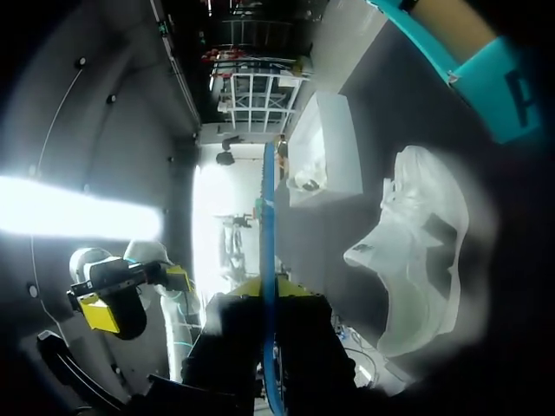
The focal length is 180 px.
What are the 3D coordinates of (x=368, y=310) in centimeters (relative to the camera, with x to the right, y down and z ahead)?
(23.1, 23.9, 34.2)

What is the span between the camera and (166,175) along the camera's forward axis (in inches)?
156.50

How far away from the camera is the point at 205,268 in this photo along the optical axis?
4.423m

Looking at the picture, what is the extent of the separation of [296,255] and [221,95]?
4.233 m

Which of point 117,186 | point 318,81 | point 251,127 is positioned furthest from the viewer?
point 251,127

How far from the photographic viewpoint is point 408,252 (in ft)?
0.485

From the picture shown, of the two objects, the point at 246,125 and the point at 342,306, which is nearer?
the point at 342,306

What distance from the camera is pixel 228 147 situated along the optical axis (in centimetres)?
482.1

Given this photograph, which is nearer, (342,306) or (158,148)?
(342,306)

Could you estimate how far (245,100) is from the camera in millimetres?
3804

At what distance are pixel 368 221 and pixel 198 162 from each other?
510.5 cm

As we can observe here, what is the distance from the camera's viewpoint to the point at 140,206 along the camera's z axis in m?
2.915

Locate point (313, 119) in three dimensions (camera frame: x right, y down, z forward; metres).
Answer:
(0.136, -0.296, 0.532)

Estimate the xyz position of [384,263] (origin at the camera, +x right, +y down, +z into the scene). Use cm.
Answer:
(10.9, 5.1, 14.8)

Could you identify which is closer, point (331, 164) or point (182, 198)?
point (331, 164)

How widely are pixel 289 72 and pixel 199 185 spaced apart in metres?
3.574

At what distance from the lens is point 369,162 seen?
1.191 ft

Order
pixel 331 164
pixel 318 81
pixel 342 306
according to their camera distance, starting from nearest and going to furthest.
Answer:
pixel 331 164
pixel 342 306
pixel 318 81

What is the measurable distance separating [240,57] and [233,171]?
3028 mm

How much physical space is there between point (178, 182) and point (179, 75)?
2826 millimetres

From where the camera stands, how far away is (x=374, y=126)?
1.077ft

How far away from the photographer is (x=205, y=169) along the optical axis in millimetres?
4767

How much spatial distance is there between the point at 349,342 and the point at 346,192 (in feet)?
6.287
